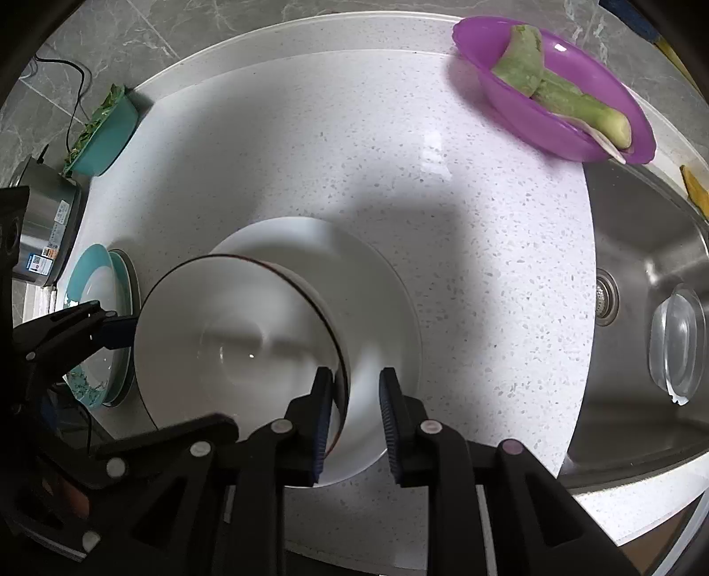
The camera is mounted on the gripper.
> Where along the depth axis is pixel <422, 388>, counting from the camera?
~164 mm
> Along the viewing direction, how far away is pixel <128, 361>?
~187 mm
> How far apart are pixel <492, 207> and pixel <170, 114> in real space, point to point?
~445 mm
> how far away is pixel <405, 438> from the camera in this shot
~73 mm
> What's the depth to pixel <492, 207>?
~171 mm
